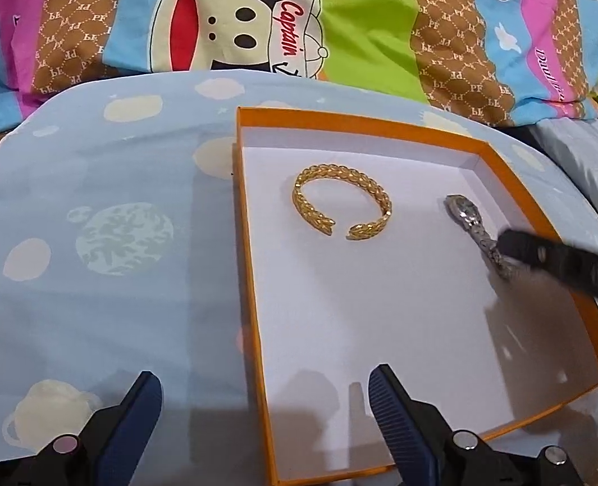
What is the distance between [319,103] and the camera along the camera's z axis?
306 millimetres

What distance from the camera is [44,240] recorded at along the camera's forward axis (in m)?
0.148

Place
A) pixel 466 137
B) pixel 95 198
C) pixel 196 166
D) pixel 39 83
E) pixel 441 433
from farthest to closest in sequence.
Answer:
1. pixel 39 83
2. pixel 466 137
3. pixel 196 166
4. pixel 95 198
5. pixel 441 433

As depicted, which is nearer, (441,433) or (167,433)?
(441,433)

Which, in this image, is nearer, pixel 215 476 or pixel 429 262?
pixel 215 476

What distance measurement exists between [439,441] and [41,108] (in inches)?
15.11

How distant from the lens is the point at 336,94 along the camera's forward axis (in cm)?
33.3

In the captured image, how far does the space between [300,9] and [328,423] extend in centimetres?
43.7

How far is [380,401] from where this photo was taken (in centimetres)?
10.2

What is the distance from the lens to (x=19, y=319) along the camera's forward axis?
0.381ft

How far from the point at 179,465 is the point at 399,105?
1.234 feet

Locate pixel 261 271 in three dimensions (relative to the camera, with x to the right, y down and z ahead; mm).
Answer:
(-18, 13, 161)

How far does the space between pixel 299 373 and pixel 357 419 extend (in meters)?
0.030

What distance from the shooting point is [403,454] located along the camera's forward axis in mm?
80

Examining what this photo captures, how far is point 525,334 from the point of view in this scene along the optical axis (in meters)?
0.167

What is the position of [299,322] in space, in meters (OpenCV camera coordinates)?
(0.000, 0.034, 0.146)

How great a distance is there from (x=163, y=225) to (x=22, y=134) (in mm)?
191

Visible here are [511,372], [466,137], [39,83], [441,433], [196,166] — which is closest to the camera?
[441,433]

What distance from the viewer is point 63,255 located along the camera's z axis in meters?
0.145

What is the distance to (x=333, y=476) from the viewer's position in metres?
0.100

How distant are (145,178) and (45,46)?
329 millimetres

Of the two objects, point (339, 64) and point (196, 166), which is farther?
point (339, 64)

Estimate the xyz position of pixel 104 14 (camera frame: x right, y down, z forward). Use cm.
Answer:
(-22.5, -29.2, 30.8)
